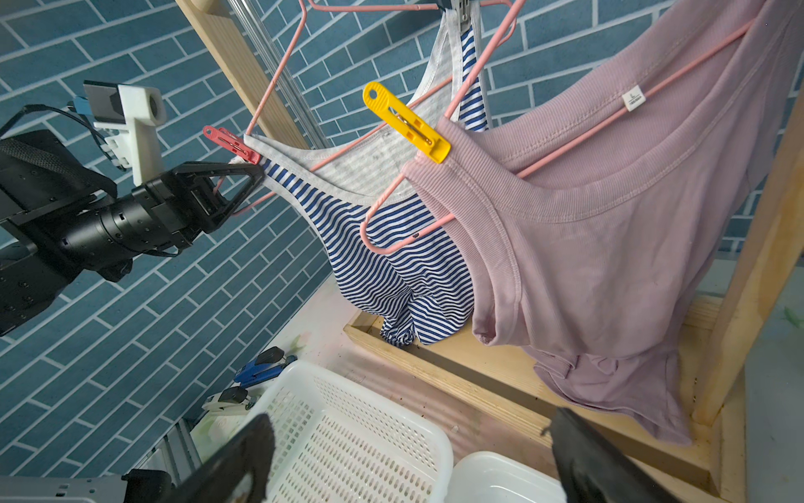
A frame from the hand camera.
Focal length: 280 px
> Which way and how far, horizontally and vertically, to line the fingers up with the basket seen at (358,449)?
Left by 7.9cm, down by 37.3cm
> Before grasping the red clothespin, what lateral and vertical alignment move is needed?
Left by 18.9cm, up by 6.2cm
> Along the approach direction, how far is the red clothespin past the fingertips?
Approximately 25.7cm
